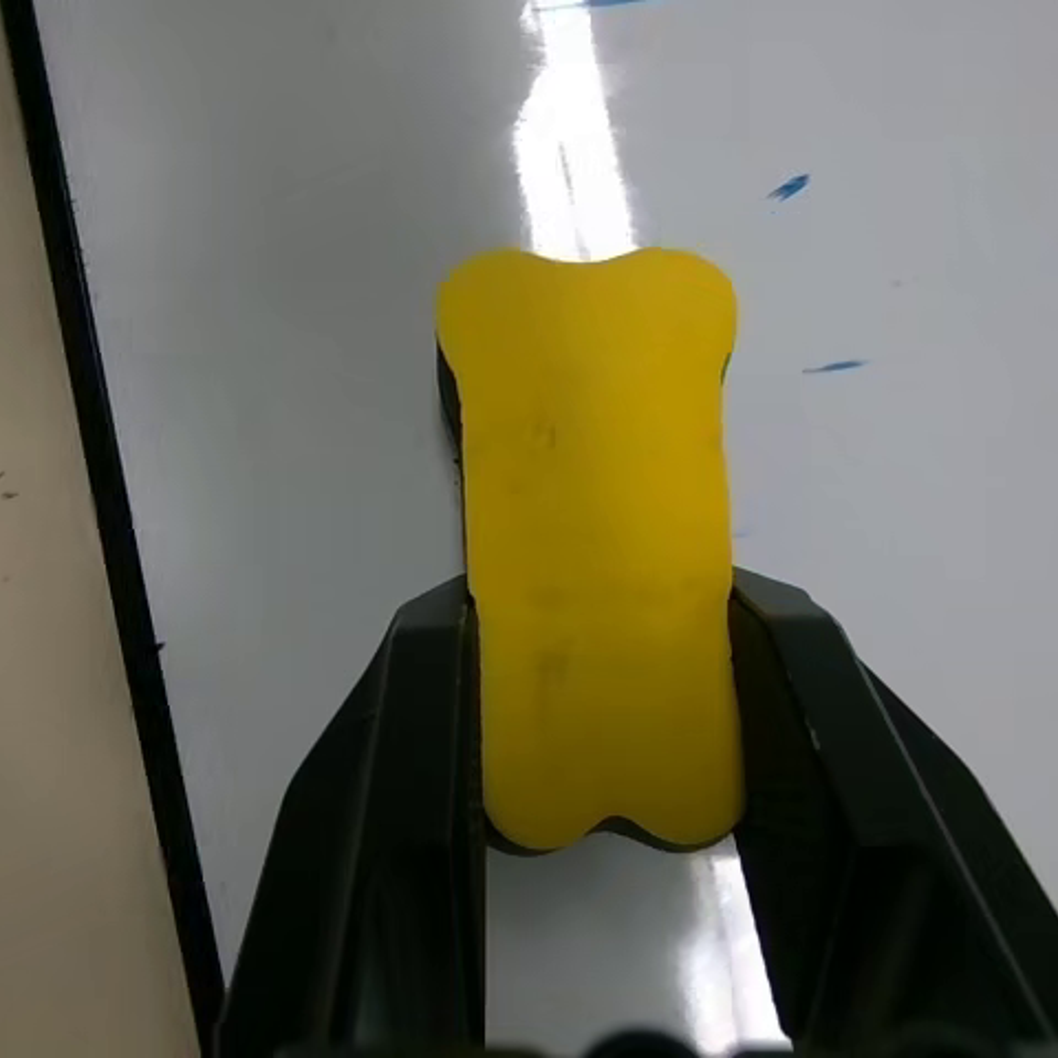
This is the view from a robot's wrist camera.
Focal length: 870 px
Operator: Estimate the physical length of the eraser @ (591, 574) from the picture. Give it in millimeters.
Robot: 61 mm.
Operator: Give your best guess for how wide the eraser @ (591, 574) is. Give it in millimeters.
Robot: 27 mm.
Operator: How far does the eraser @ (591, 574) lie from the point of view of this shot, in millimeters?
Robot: 89 mm.
